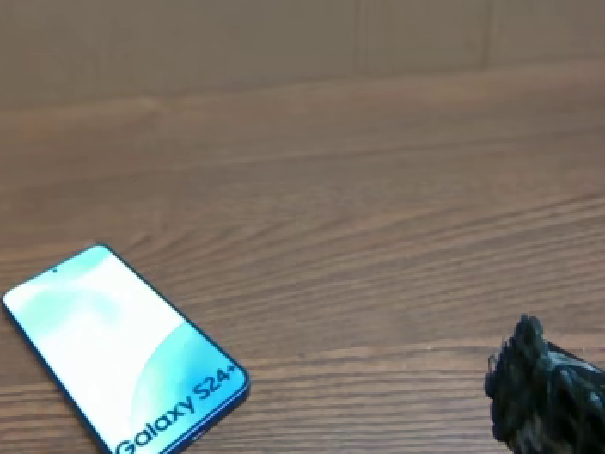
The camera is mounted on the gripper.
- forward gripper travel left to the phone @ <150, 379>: 136 mm
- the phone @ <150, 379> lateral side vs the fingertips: Left
